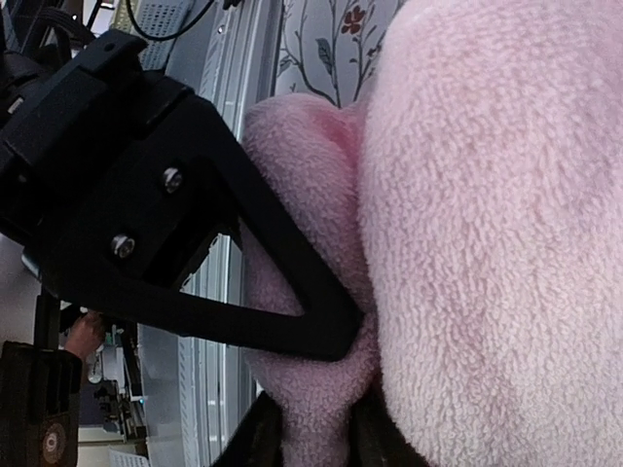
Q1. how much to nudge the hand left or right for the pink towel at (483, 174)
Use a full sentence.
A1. With respect to the gripper tips, the lateral displacement of the pink towel at (483, 174) is 0.03 m to the right.

